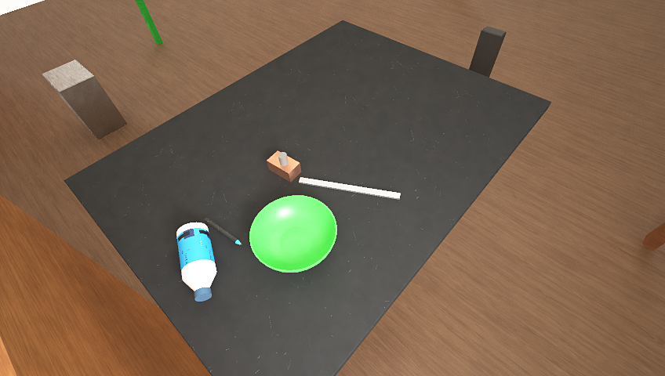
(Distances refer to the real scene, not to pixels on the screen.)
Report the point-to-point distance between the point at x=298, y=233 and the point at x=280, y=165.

18 cm

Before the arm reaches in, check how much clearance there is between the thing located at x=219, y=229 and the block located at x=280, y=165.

19 cm

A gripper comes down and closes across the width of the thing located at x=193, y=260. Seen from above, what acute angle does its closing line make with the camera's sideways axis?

19°

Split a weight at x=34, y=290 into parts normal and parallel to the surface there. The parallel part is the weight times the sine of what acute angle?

90°

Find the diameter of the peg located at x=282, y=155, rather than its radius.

2 cm

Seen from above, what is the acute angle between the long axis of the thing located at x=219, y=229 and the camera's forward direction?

52°

